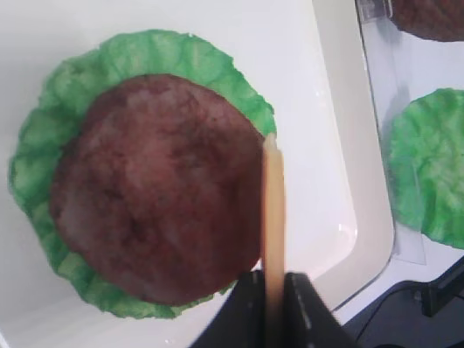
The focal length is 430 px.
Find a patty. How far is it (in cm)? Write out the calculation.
Position in the image: (157, 187)
Edge pixels: (113, 283), (225, 99)
Apparent size = √((225 − 113)² + (283 − 99)²) = 215 px
Physical size ≈ 8.4 cm
Depth = focal length × physical size / apparent size = 430 × 8.4 / 215 = 16.8 cm
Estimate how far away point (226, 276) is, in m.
0.181
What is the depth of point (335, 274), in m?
0.287
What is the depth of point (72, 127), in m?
0.161
